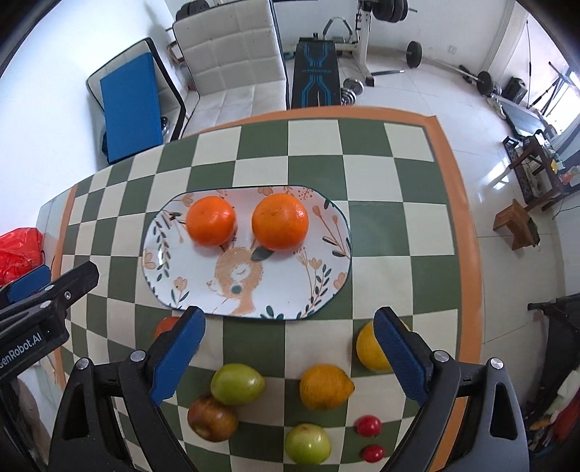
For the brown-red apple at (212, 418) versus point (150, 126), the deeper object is point (150, 126).
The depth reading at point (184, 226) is 30 cm.
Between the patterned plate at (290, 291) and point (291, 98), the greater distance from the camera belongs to point (291, 98).
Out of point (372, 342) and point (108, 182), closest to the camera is point (372, 342).
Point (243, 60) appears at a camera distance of 67 cm.
